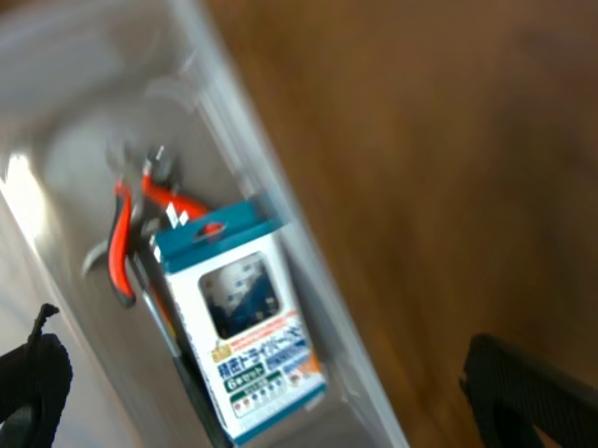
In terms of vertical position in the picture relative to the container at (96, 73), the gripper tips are further down.
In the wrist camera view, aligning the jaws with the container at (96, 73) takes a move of 4.8 inches left and 1.7 inches up.
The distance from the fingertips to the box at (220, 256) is 6.9 inches.
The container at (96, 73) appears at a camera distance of 11.5 inches.
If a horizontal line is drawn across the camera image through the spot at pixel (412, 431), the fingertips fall above it.
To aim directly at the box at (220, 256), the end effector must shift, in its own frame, down.
